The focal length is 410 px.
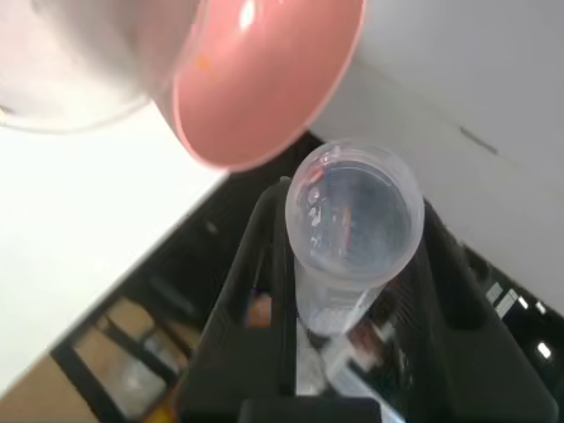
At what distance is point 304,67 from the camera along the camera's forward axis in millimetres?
299

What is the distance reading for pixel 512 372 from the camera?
0.225ft

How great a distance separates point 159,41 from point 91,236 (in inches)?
7.13

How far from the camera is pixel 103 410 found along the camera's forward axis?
36.90 inches

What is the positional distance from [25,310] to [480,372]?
347 mm

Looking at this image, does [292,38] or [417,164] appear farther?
[417,164]

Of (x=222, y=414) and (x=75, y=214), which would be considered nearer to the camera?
(x=222, y=414)

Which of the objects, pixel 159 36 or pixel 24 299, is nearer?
pixel 159 36

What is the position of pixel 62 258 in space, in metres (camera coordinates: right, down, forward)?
(-0.164, 0.036, 0.318)

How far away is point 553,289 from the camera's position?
52.4 cm

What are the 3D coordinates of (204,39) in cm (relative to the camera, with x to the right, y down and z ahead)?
(-4.8, -10.8, 26.3)

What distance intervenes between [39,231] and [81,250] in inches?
1.81

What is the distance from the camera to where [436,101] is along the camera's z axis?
40.2 cm

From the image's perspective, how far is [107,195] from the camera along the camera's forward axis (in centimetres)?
31.1

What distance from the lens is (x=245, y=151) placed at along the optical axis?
283mm

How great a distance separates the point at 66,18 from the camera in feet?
0.696

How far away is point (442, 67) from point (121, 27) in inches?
10.27

